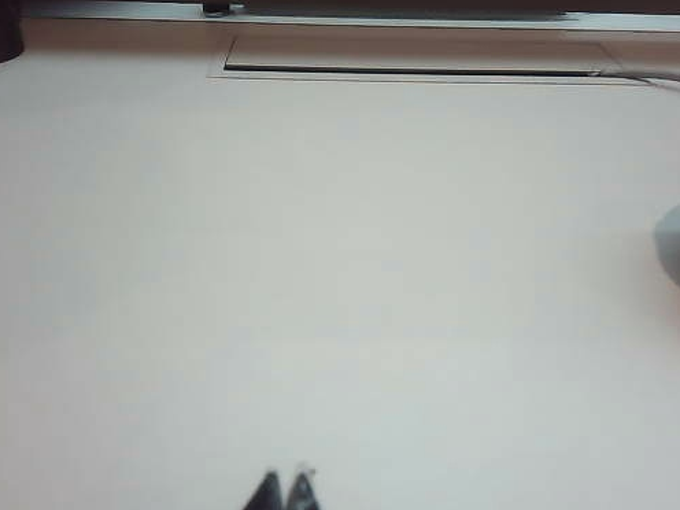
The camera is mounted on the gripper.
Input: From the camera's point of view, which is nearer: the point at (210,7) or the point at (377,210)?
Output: The point at (377,210)
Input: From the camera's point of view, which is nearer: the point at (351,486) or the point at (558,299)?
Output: The point at (351,486)
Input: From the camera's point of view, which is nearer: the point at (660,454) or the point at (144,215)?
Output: The point at (660,454)
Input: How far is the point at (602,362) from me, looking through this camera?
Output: About 28.0 centimeters
